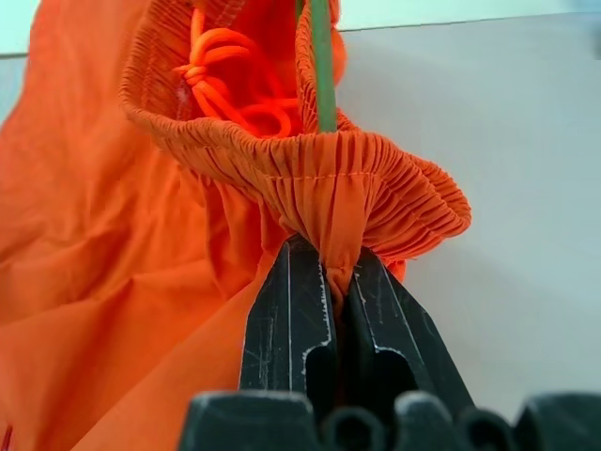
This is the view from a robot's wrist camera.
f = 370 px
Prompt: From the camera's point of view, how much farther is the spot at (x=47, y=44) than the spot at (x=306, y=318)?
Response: Around 18.9 cm.

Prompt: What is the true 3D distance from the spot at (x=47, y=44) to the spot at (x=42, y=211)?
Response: Around 13.1 cm.

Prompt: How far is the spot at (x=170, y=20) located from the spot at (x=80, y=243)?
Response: Around 10.8 cm.

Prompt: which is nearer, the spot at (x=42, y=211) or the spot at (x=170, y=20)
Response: The spot at (x=170, y=20).

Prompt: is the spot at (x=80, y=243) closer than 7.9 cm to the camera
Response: No.

